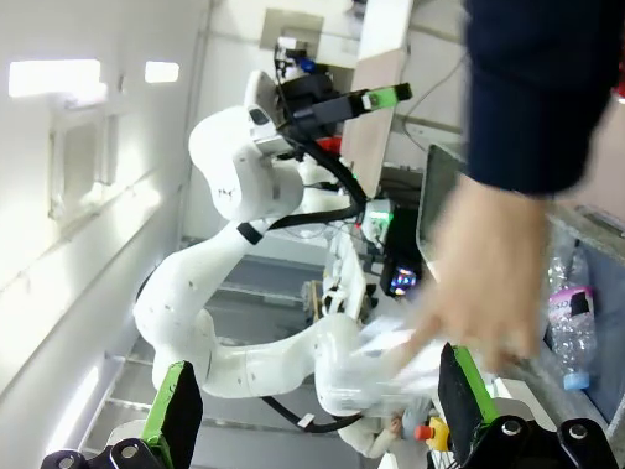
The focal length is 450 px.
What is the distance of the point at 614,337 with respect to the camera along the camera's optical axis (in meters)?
0.409

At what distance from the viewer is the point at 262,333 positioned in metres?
4.784

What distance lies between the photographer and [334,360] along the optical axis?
85.1cm

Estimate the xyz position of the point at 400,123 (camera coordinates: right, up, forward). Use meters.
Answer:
(0.377, 0.480, 1.873)

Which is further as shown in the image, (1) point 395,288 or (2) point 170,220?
(2) point 170,220

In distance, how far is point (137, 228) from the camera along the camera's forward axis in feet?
13.841

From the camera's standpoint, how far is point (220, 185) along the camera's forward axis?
2.123 ft

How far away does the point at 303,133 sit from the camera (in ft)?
1.927

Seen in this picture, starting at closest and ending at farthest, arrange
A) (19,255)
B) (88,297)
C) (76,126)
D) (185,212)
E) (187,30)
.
(19,255) < (76,126) < (88,297) < (187,30) < (185,212)

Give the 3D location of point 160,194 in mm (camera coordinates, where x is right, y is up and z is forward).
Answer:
(-1667, 447, 4742)

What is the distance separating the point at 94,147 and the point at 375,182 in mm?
2260

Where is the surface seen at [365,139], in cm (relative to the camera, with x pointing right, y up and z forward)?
(24.6, 44.1, 204.2)

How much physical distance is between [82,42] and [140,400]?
2.804 m

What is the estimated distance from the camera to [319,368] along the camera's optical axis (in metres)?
0.869

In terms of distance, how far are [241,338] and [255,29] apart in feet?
12.698

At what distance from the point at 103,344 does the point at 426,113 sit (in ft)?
10.444

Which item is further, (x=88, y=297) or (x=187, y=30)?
(x=187, y=30)

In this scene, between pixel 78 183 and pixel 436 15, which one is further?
pixel 78 183

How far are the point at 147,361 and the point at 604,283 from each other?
4056 millimetres

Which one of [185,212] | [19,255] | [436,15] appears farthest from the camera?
[185,212]

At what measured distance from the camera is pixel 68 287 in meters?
2.801

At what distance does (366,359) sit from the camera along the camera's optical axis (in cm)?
86.2

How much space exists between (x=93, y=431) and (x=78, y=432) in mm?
149
